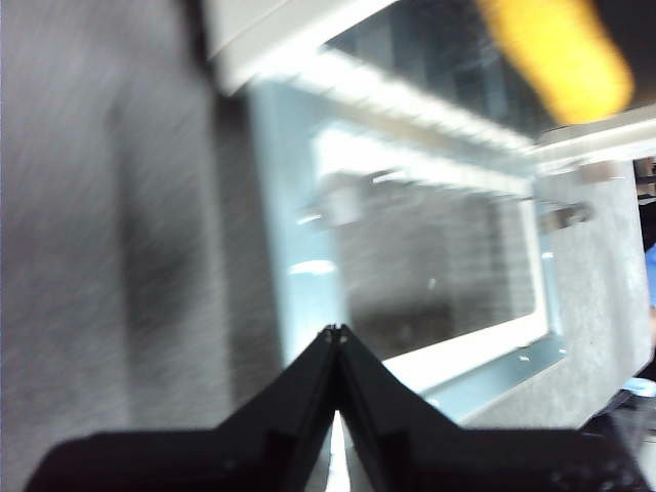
### Depth estimate for the corn at column 559, row 60, please. In cm, please.
~25.9 cm

### Between pixel column 264, row 423 and the corn at column 559, row 60, what's the distance? In cm, please.
~26.1 cm

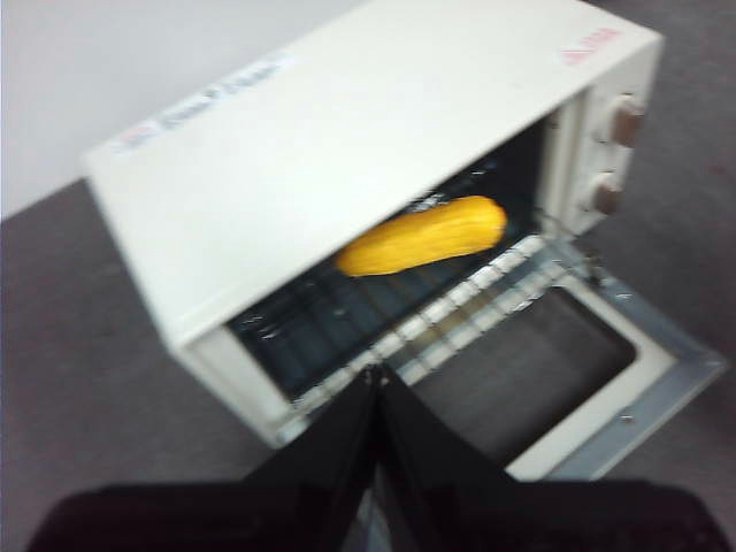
### Depth estimate for pixel column 695, row 132, please. In cm, please.
~56.6 cm

### Between the corn at column 422, row 234 and pixel column 476, row 432, what's the distance? In cm, please.
~16.9 cm

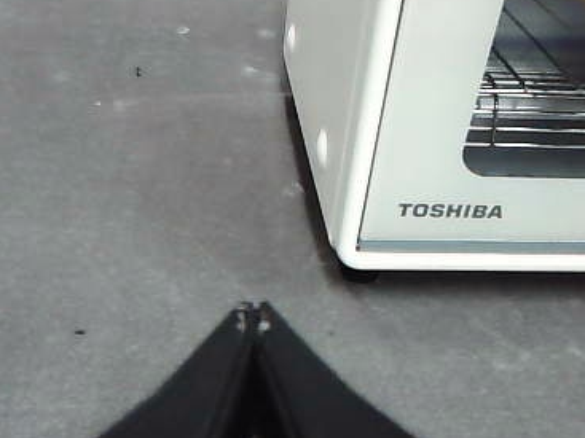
### Depth estimate for pixel column 47, row 421, please. In cm, please.
~24.8 cm

### Between pixel column 536, row 332 and pixel column 400, row 190, what's the distance? In cm, please.
~9.0 cm

